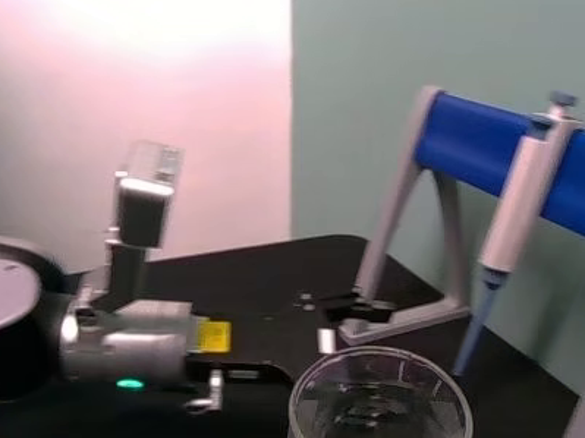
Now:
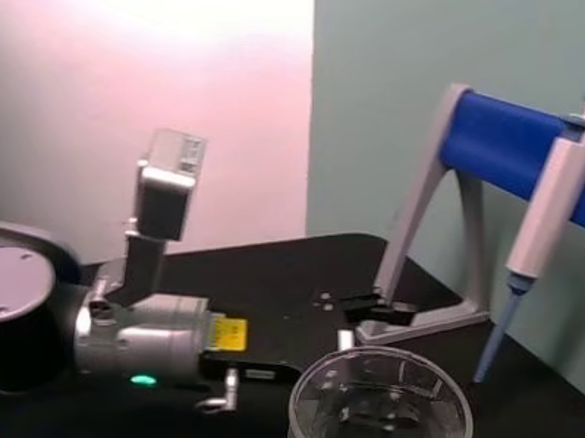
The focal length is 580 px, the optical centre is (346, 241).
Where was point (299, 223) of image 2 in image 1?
[283, 226]
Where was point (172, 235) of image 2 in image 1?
[152, 242]
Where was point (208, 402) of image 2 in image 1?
[194, 402]
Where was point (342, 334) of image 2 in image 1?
[323, 333]
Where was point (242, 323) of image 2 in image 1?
[225, 325]
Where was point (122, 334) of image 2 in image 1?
[108, 340]
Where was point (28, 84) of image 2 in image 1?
[7, 95]
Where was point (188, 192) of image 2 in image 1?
[166, 201]
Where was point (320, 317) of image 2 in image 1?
[301, 317]
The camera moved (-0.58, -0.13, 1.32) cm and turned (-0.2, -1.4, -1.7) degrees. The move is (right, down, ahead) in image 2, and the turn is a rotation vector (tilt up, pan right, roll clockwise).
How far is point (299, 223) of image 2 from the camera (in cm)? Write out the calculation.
Same point in image 1: (283, 226)
Lens distortion: small
With the camera's turn undone = (283, 226) rotated by (0.2, 1.4, 1.7) degrees = (298, 222)
Disparity in x = 298 - 299 = -1 px, too small to triangulate
Depth: about 118.5 cm
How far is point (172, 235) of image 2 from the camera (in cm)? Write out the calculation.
Same point in image 1: (152, 242)
Lens distortion: small
With the camera's turn undone = (152, 242) rotated by (0.2, 1.4, 1.7) degrees = (168, 234)
Disparity in x = 168 - 172 = -4 px, too small to triangulate
Depth: about 28.2 cm
